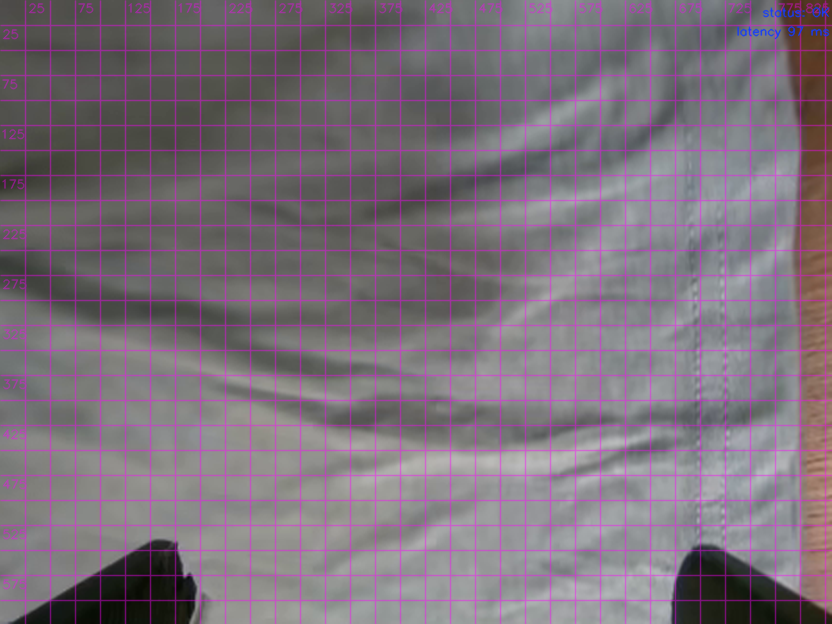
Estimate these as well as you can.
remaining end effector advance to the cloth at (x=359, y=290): 7.7 cm
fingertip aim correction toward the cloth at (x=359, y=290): 1.8 cm left; 1.8 cm up
